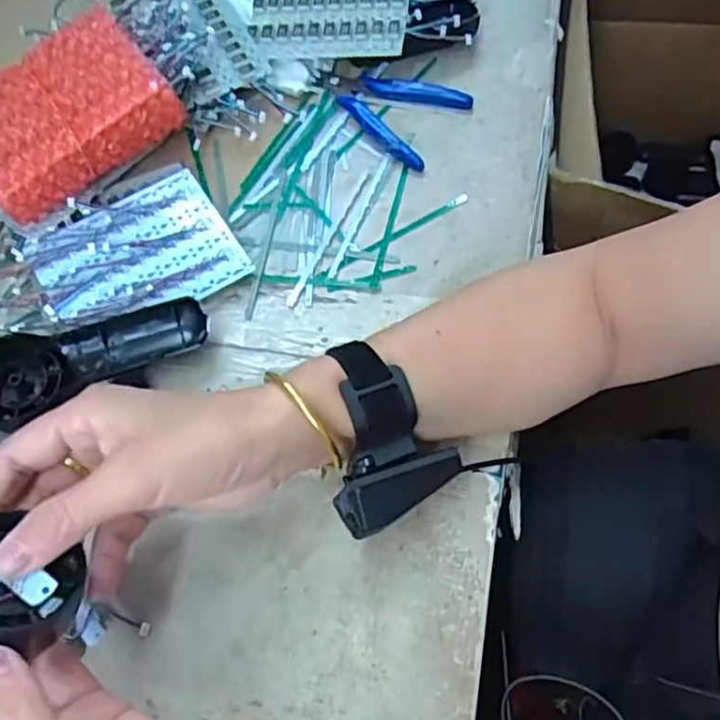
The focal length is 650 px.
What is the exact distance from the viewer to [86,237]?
47.5 cm

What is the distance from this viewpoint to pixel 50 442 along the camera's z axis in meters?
0.317

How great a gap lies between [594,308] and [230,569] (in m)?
0.256

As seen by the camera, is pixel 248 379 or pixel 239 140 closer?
pixel 248 379

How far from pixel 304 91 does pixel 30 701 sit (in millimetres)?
458

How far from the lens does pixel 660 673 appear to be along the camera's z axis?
393 mm

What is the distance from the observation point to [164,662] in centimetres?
35.6

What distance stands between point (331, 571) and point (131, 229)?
0.279m

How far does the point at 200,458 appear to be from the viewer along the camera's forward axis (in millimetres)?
297

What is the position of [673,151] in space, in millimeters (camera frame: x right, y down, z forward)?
(465, -307, 963)

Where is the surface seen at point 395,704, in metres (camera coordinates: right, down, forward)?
(0.019, 0.183, 0.334)

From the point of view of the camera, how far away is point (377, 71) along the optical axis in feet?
1.801

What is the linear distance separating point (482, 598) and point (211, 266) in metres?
0.284

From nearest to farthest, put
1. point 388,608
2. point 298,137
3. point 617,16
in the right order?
point 388,608 → point 298,137 → point 617,16

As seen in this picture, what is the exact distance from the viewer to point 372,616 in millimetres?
356

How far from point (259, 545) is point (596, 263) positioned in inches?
10.04

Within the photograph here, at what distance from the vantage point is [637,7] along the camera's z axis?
78.7 centimetres

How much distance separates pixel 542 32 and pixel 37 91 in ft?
1.273

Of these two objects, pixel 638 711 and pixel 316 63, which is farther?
pixel 316 63

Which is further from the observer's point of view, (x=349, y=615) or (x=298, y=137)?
(x=298, y=137)

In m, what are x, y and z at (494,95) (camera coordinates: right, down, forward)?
(0.107, -0.208, 0.526)

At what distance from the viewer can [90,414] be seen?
313mm

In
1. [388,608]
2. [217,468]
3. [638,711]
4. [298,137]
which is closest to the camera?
[217,468]
